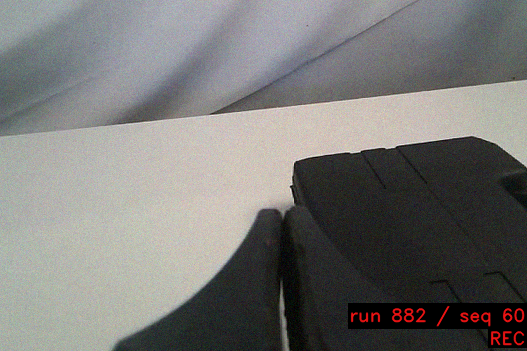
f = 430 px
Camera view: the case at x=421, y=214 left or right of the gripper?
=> Right.
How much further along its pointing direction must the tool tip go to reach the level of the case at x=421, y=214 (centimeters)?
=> 19.9 centimetres.
